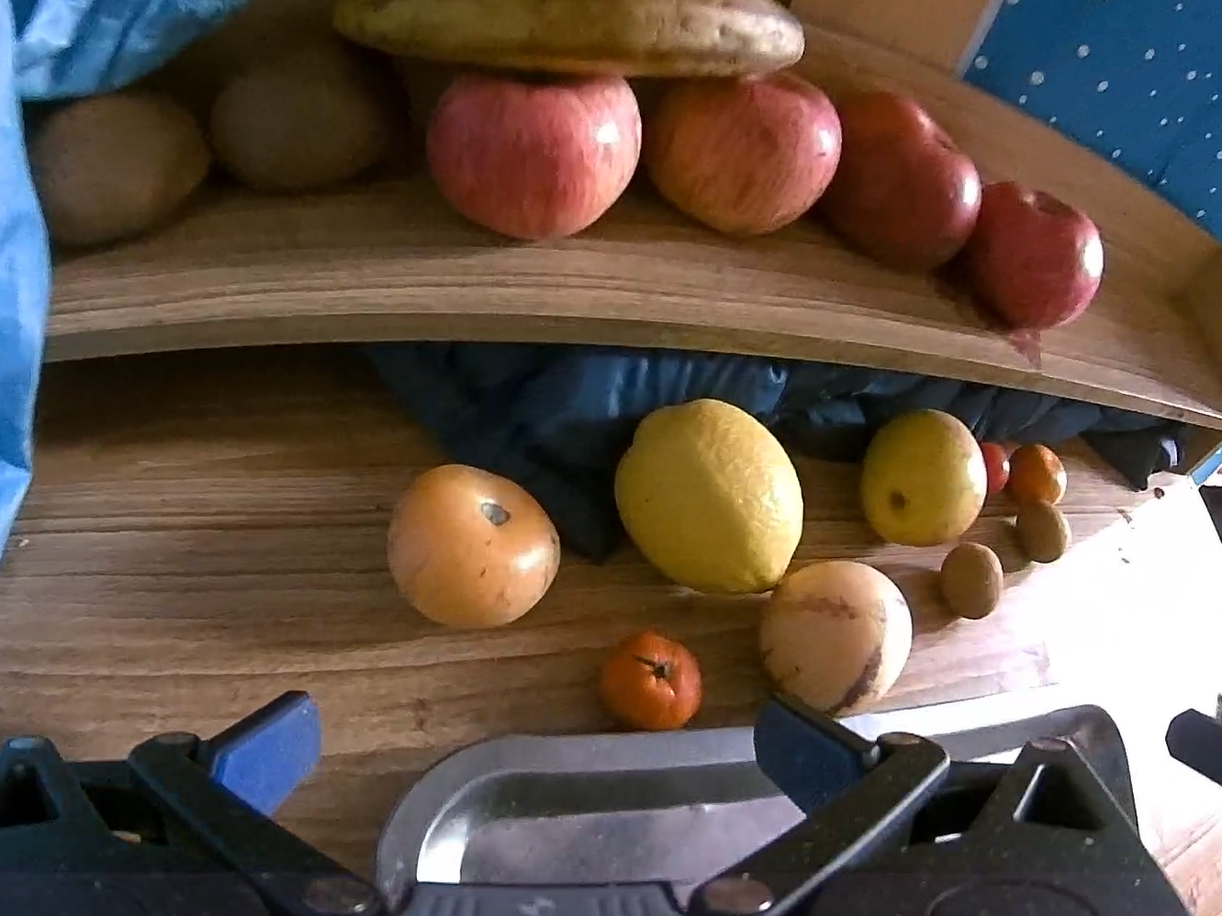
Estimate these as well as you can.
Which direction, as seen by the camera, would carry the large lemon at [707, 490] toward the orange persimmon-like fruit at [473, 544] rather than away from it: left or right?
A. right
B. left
B.
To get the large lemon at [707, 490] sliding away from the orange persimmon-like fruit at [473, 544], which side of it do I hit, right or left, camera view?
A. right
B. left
B.
